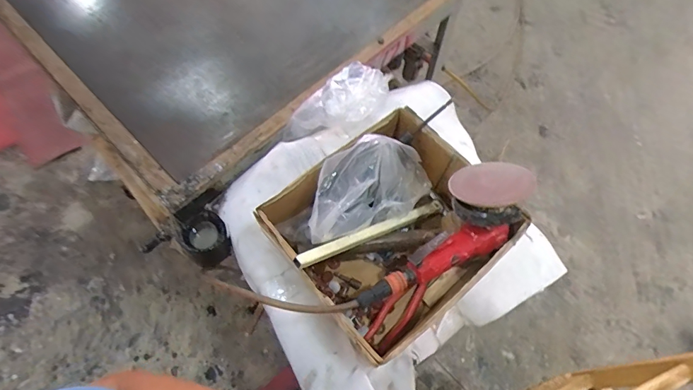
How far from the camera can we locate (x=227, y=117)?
0.850 metres

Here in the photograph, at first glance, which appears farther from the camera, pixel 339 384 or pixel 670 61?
pixel 670 61

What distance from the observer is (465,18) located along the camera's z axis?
192.2cm

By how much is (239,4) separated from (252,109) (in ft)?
1.693

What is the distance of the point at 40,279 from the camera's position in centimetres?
141.2

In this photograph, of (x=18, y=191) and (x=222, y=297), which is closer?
(x=222, y=297)

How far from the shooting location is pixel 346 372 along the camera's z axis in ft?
2.062

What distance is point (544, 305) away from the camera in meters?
1.420

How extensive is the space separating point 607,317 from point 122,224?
1.736 metres

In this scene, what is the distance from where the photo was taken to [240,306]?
1.386 m

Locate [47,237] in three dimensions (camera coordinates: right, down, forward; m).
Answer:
(-1.083, 0.152, 1.484)

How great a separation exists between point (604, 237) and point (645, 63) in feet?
2.928

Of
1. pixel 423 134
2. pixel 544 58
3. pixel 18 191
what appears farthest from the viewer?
pixel 544 58

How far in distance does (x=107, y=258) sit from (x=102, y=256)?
0.067ft

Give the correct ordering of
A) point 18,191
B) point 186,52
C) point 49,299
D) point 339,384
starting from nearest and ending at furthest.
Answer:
1. point 339,384
2. point 186,52
3. point 49,299
4. point 18,191

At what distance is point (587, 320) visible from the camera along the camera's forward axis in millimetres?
1355

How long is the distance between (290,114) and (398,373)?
52.8cm

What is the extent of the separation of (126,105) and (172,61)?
0.143 metres

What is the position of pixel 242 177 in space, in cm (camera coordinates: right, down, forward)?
(-20.6, -3.4, 81.5)

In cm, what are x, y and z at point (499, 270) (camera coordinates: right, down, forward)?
(27.2, 13.5, 73.0)

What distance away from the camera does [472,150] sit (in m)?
0.850

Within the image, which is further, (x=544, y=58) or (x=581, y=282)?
(x=544, y=58)

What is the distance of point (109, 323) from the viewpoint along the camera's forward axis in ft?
4.659
